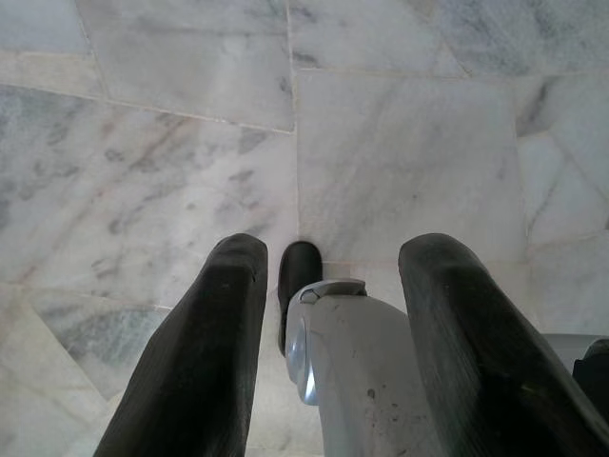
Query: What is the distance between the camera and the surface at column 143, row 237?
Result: Roughly 627 mm
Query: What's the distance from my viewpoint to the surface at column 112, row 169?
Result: Roughly 620 mm
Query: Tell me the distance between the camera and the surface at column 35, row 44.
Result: Roughly 601 mm
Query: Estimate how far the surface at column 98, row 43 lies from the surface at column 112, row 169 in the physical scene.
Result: Roughly 201 mm
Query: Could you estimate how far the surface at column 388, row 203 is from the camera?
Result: Roughly 649 mm
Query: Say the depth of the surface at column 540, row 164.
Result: Roughly 668 mm
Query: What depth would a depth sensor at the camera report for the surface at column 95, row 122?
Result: Roughly 614 mm
